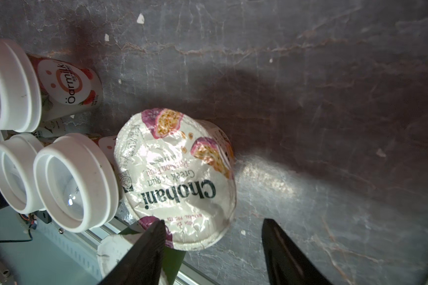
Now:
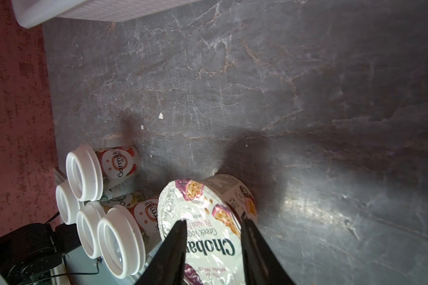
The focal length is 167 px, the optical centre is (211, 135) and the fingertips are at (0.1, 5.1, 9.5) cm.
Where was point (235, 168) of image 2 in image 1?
[249, 92]
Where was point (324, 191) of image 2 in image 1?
[361, 115]
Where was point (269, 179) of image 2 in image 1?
[294, 104]
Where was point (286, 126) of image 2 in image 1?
[332, 32]
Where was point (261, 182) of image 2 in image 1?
[282, 109]
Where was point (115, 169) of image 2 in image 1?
[63, 89]
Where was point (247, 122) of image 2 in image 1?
[278, 26]
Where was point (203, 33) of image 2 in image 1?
out of view
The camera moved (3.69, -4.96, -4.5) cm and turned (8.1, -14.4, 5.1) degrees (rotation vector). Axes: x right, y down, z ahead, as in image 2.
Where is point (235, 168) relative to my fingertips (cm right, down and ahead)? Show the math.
In image 1: (249, 92)
Lens distortion: small, but non-square pixels can throw off triangulation
Depth ≈ 17.2 cm
Right of the camera ≈ 2.5 cm
Down from the camera ≈ 3.1 cm
From the fingertips = (right, down, depth) - fingertips = (2.5, 3.1, 17.2) - (0.1, 5.1, 9.5) = (2.4, -2.0, 7.7) cm
Between the fingers? no
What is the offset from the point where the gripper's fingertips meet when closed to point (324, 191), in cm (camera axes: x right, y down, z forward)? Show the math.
In image 1: (361, 115)
Lens distortion: small
Corrected for the turn = (361, 115) rotated by (-8.1, 14.4, -5.1) degrees = (455, 116)
Disparity in x = 455 - 324 = 131 px
Pixels from centre = 455 - 211 = 244 px
Depth = (focal length · move right - pixels from centre · move ahead) / disparity = (167 · 3.69 - 244 · (-4.5)) / 131 = (616.23 - (-1098)) / 131 = 1714.23 / 131 = 13.1 cm
Right of the camera ≈ 8.9 cm
Down from the camera ≈ 4.1 cm
From the fingertips = (right, down, depth) - fingertips = (8.9, 4.1, 13.1) - (0.1, 5.1, 9.5) = (8.8, -1.0, 3.6) cm
Between the fingers? no
